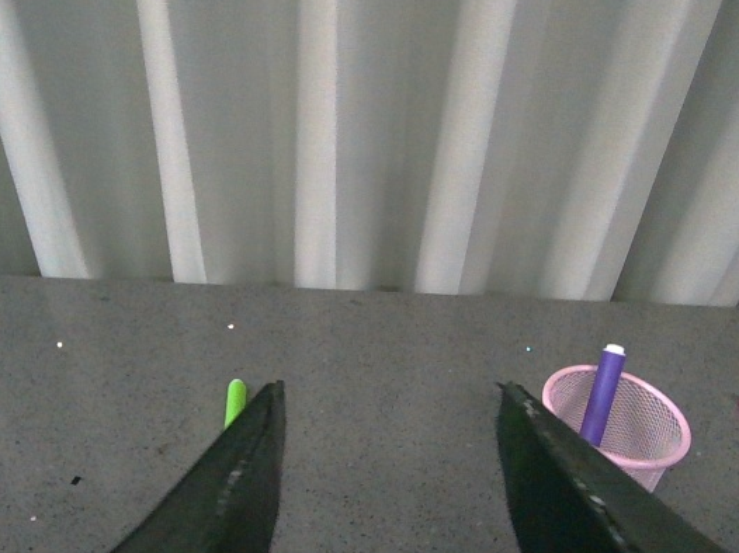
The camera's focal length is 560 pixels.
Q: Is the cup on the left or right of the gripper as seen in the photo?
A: right
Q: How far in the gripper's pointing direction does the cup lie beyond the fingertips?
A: 22.0 centimetres
